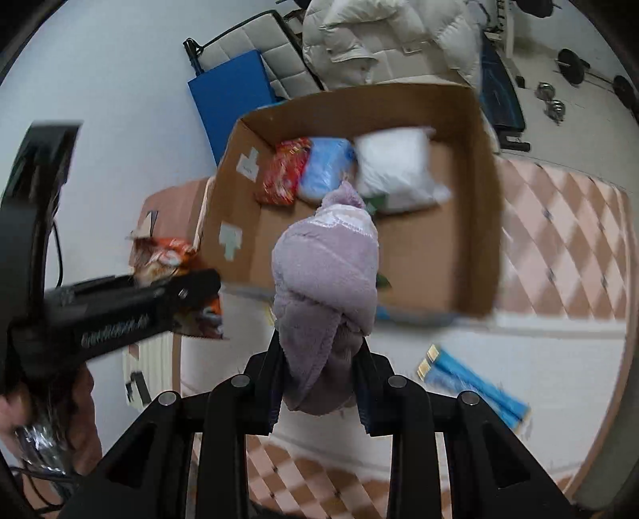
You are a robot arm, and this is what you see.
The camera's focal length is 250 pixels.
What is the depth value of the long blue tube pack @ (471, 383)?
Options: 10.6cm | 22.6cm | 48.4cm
22.6cm
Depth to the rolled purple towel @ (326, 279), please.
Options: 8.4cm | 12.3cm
8.4cm
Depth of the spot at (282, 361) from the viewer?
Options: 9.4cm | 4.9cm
9.4cm
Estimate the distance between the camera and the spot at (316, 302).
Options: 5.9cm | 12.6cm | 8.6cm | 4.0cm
8.6cm
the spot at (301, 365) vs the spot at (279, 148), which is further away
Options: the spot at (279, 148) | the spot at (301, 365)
the spot at (279, 148)
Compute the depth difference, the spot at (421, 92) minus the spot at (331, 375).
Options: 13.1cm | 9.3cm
13.1cm
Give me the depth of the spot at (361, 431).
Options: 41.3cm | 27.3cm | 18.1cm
27.3cm
